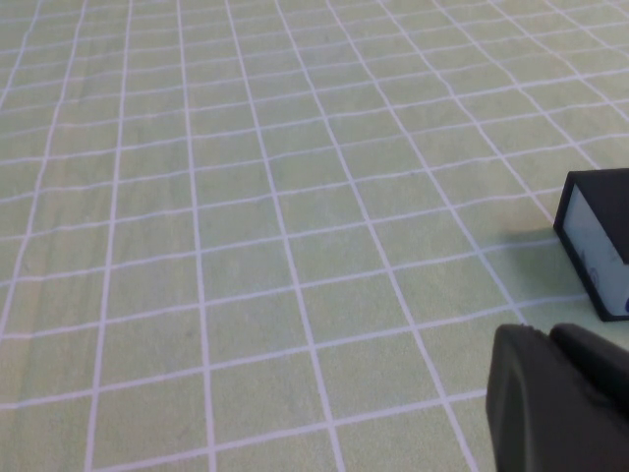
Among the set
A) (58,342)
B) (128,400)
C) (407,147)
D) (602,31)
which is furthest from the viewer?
(602,31)

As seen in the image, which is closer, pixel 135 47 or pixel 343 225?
pixel 343 225

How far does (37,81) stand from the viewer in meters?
0.488

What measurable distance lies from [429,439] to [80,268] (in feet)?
0.661

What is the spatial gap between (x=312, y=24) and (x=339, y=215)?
27.6 centimetres

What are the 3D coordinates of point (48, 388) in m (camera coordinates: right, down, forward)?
(-0.116, 0.064, 0.265)

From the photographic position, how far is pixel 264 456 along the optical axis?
0.769 ft

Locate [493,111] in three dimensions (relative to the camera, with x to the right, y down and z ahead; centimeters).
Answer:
(12.7, -9.2, 41.6)

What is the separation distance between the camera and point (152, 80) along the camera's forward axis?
480 mm

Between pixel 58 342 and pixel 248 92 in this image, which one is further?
pixel 248 92

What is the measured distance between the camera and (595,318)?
0.904 feet

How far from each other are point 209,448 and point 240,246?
120 millimetres

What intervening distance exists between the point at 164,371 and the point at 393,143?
0.214 metres

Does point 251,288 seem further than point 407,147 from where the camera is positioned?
No

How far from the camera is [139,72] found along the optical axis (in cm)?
49.0

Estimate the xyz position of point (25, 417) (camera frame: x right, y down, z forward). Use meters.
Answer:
(-0.122, 0.074, 0.255)

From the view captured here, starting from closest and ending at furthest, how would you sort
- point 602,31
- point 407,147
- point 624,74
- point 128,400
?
point 128,400 < point 407,147 < point 624,74 < point 602,31

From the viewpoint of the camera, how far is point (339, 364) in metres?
0.265

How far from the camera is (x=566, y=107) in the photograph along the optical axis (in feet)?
1.357

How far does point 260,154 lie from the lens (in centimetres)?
39.2

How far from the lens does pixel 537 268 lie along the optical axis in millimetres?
300

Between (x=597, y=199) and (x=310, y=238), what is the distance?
144 millimetres

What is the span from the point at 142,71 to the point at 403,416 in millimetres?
370
